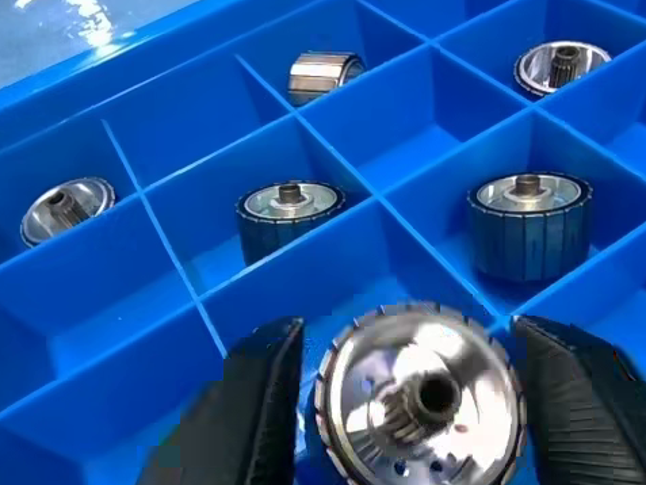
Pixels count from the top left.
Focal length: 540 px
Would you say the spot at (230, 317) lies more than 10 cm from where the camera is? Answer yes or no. yes
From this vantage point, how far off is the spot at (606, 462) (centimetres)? roughly 7 cm
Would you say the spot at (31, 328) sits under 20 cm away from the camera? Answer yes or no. yes
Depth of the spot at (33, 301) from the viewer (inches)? roughly 6 in
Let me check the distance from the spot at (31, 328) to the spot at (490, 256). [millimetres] roughly 131 mm
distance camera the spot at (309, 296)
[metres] roughly 0.14 m
